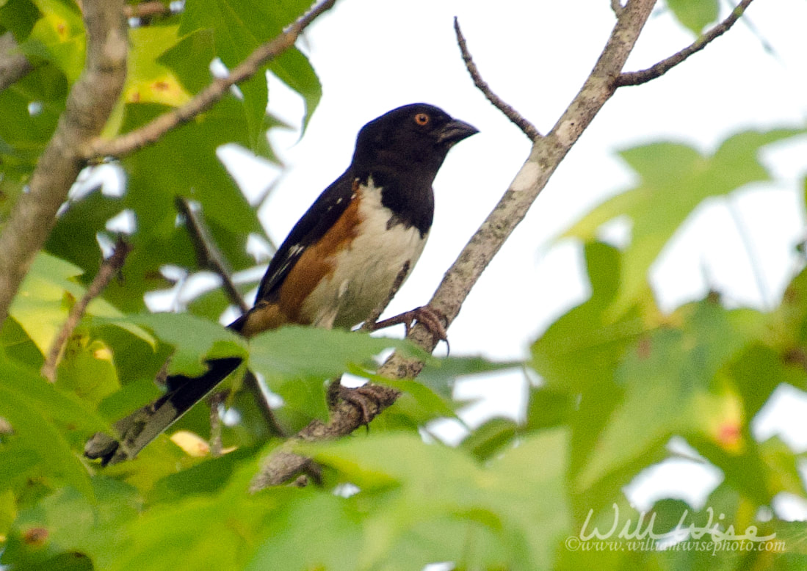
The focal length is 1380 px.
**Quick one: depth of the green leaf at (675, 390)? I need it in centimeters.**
It's 45.0 cm away.

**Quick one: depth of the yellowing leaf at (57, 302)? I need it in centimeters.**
It's 60.4 cm away.

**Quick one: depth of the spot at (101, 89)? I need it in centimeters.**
It's 51.7 cm away.

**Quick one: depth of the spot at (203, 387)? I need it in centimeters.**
It's 89.0 cm away.

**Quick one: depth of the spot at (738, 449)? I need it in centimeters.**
It's 45.4 cm away.

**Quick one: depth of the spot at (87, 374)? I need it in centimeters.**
It's 71.0 cm away.

